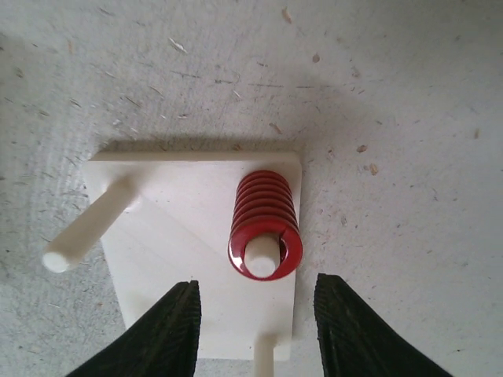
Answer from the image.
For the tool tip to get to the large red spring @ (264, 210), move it 0.5 centimetres right, 0.9 centimetres up and 3.6 centimetres forward.
